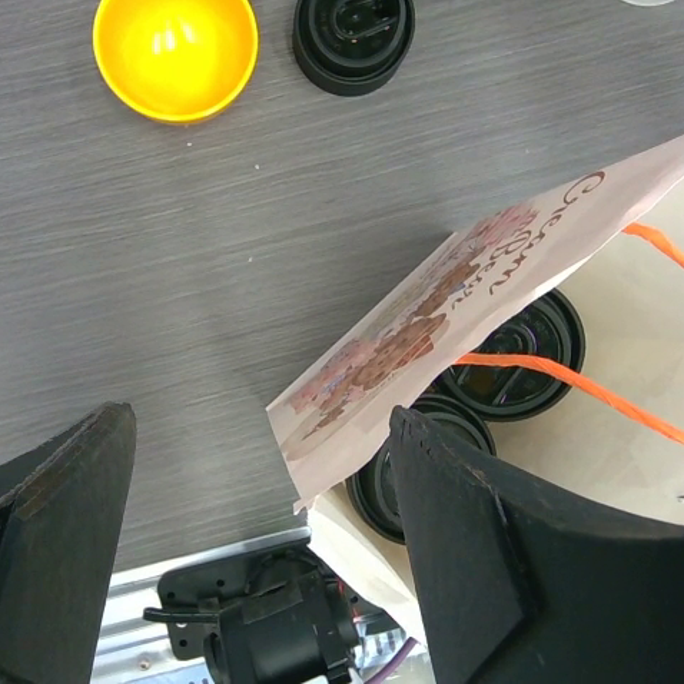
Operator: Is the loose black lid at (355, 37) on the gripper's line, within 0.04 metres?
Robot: No.
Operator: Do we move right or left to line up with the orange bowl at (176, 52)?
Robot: I'm going with left.
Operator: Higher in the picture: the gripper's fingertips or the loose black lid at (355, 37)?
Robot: The loose black lid at (355, 37) is higher in the picture.
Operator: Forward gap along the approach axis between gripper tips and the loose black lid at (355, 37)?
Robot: Looks like 13.5 inches.
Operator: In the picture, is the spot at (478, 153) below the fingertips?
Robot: No.
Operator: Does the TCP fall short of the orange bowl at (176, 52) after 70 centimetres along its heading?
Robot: No.
